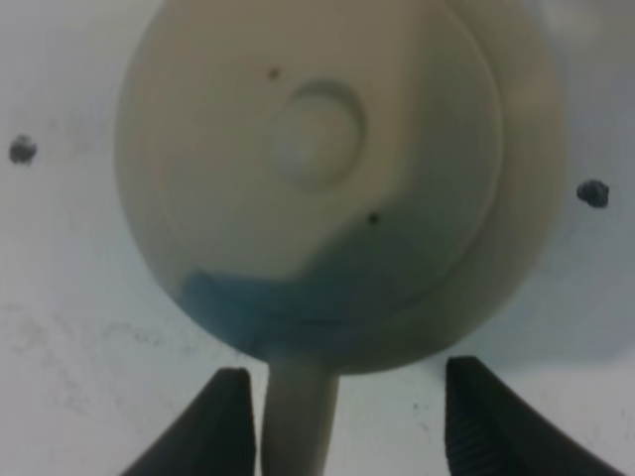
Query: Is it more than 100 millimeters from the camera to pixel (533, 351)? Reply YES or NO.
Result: YES
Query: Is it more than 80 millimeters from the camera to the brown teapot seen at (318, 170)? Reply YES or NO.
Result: YES
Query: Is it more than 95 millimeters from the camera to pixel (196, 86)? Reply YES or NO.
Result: YES
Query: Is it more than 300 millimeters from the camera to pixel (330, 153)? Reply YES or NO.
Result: NO
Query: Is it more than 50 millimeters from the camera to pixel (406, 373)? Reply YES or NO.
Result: YES
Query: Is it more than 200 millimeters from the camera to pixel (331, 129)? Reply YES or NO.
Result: NO
